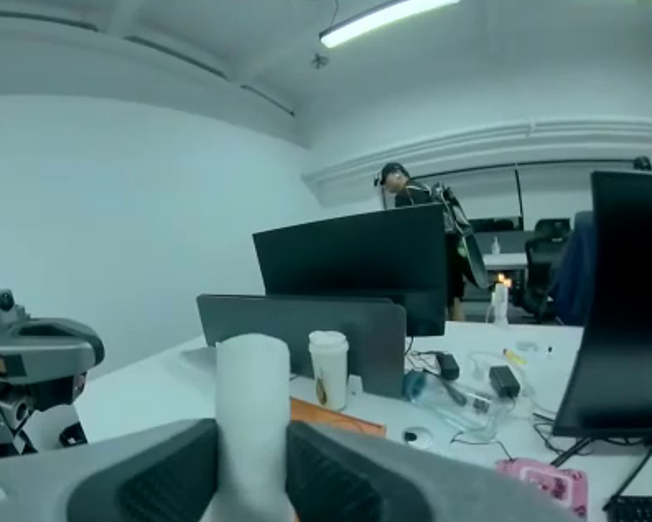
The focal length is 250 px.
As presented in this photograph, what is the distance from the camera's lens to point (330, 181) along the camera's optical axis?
152.30 inches

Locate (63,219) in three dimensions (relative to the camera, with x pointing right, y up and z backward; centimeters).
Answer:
(-158.6, 33.4, -99.6)

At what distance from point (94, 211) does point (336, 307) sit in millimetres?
1692

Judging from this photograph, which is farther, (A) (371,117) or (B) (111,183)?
(A) (371,117)

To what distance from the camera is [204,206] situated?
79.80 inches

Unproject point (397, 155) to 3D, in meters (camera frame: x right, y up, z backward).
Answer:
(0.933, 1.321, -3.160)

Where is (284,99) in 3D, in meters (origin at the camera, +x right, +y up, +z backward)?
(-0.522, 2.525, -3.571)

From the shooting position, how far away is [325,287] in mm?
848

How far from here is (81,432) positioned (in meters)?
0.805

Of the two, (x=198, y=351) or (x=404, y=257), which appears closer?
(x=404, y=257)

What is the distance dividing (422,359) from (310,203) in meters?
3.165

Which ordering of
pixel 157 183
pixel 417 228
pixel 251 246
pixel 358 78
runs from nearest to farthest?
pixel 417 228, pixel 157 183, pixel 251 246, pixel 358 78

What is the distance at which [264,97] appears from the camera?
3.180 metres

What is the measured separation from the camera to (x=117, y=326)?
4.047ft

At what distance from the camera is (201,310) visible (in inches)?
37.21

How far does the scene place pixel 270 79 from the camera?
315.9 cm

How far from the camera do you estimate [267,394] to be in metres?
0.093

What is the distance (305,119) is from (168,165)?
2.692 meters

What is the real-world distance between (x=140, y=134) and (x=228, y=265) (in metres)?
1.384

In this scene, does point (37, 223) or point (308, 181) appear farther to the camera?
point (308, 181)

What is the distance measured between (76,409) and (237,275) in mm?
1863

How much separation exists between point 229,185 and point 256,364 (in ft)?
8.329

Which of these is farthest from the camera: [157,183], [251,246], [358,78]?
[358,78]
